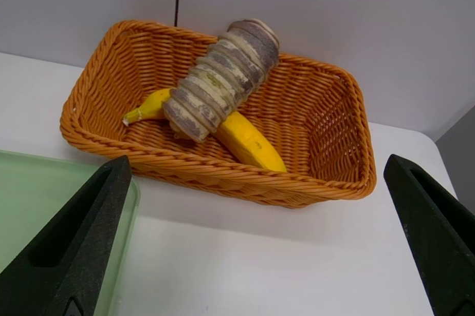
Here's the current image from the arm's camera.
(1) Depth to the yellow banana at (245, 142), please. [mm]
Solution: 363 mm.
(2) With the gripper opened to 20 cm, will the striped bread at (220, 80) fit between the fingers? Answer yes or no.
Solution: Yes.
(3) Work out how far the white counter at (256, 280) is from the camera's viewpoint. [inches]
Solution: 12.8 in.
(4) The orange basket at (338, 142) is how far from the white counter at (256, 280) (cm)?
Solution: 18.1 cm.
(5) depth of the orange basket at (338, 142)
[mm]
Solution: 380 mm.
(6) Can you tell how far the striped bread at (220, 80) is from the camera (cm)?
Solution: 34.2 cm.
